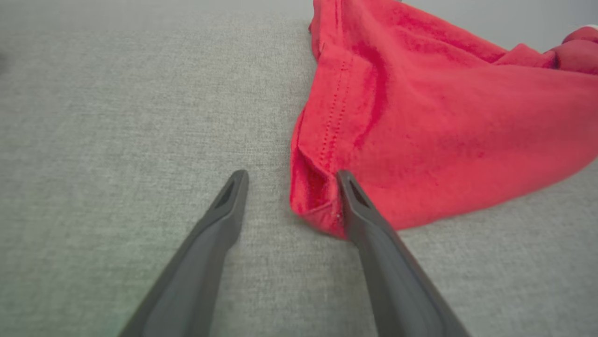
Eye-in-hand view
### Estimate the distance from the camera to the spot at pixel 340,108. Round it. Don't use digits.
five inches

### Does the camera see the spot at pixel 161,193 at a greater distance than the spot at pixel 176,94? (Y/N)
N

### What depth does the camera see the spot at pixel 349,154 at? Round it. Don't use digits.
four inches

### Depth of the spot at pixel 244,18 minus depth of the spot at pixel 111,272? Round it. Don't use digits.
five inches

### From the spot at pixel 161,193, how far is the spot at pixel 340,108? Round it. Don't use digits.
four inches

